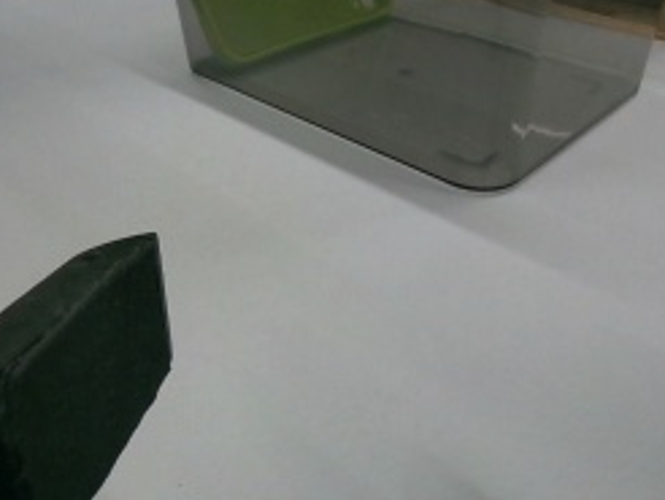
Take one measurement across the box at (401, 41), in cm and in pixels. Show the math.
Physical size ~ 24.9 cm
Opposite edges: (187, 41), (650, 41)
Size in the image = 650 - 187 = 463 px
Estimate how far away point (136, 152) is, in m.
0.274
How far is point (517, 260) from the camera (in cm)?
21.0
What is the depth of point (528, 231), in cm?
22.4
